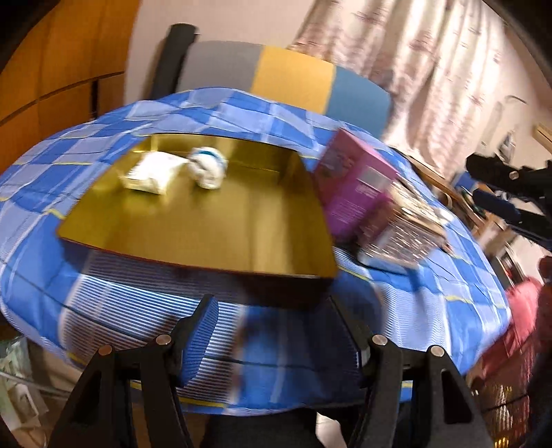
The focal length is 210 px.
Between pixel (211, 220) and pixel (164, 173), how far is it? [centimeters] Number only.
10.0
How far from the camera would you say pixel (154, 215) is? [centimeters] Number only.
23.7
Pixel (415, 277): more than 20 cm from the lens or not? Answer yes or no.
Yes
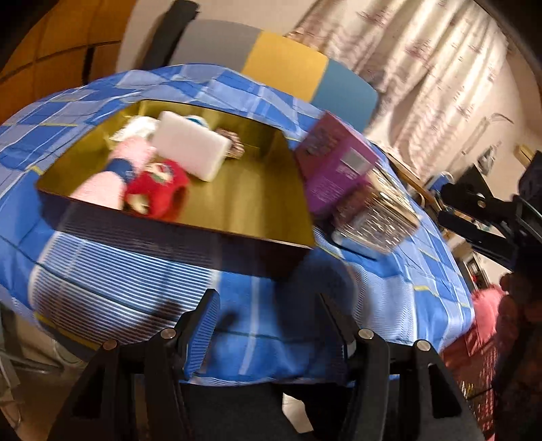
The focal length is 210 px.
Between pixel (404, 309) and pixel (258, 68), how far is it? [centimeters] Number only.
107.9
How far from the camera would you say pixel (339, 275) is? [centimeters] Number only.
22.5
Pixel (210, 180): more than 20 cm from the lens or not? Answer yes or no.
Yes
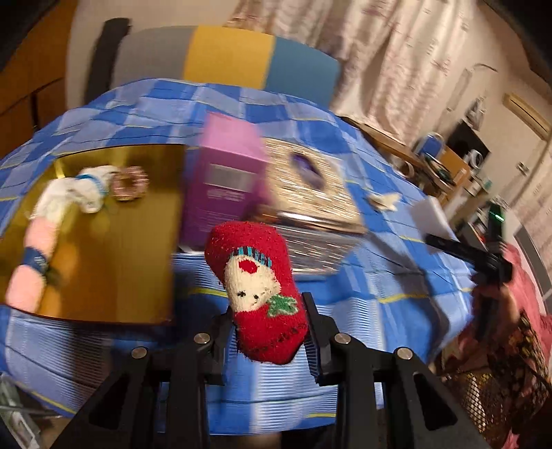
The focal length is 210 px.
Between pixel (269, 172) and pixel (349, 283), how far is it? [centimeters] Number only.
16.8
How far from the camera would you say pixel (242, 119) is? [centimeters] Number only.
60.5
Pixel (330, 82): more than 40 cm from the lens or not? Answer yes or no.
Yes
